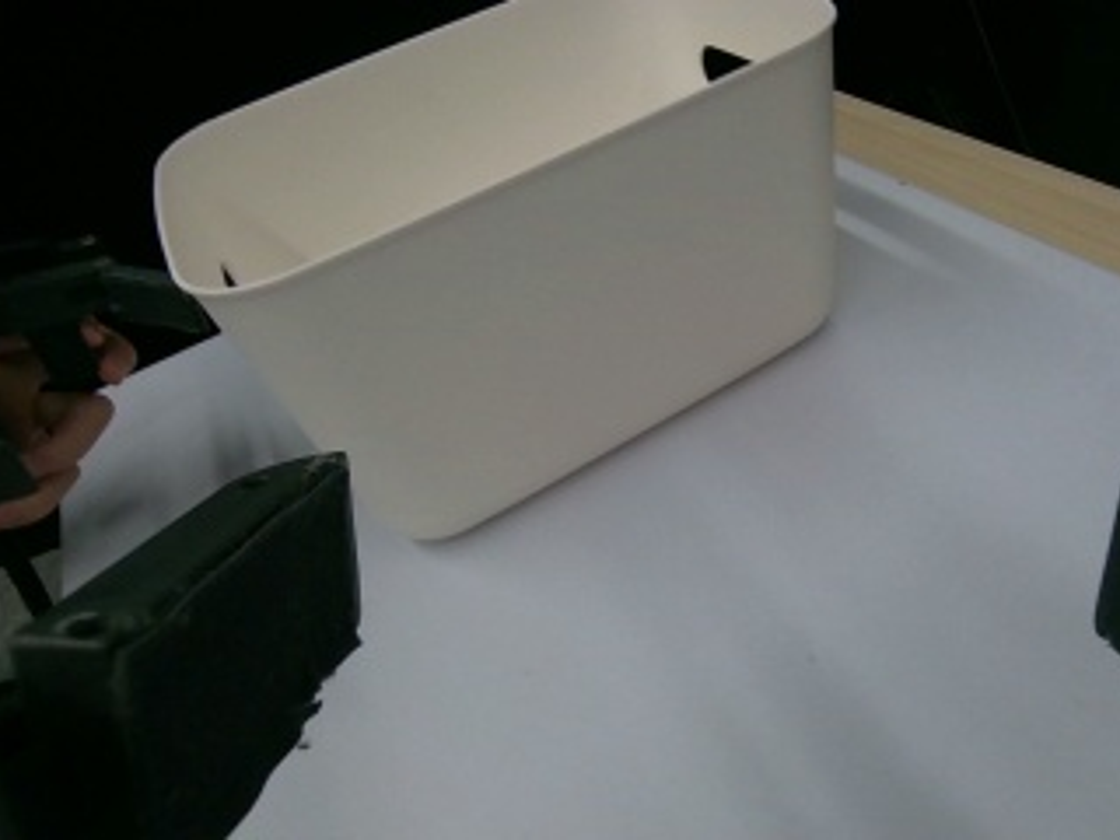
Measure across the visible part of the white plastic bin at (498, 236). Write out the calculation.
Real size ≈ 22.5 cm
Opposite edges: (254, 359), (827, 123)
Size in pixels = √((827 − 254)² + (359 − 123)²) = 620 px
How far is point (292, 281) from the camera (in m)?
0.226
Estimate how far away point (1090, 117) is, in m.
1.176
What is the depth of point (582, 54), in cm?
41.3
